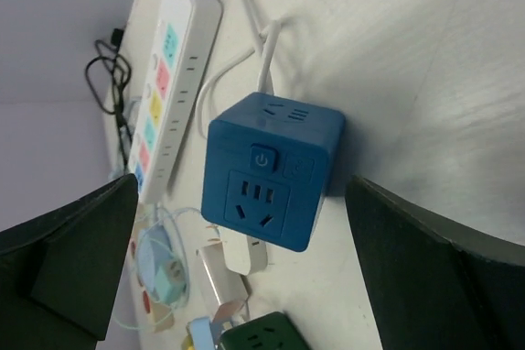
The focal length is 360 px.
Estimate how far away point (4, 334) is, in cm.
6.9
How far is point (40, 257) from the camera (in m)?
0.078
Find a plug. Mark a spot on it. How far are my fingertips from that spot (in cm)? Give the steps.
Where the fingertips would meet: at (240, 183), depth ~ 14.9 cm
Plug: at (272, 146), depth ~ 16.3 cm
Ahead = object depth - fingertip depth = 16.3 - 14.9 = 1.4 cm
Right of the fingertips ~ 1.4 cm
Down from the fingertips ~ -1.5 cm
Distance = sqrt(ahead**2 + right**2 + down**2) = sqrt(1.4**2 + 1.4**2 + (-1.5)**2) = 2.5 cm
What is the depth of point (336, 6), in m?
0.202
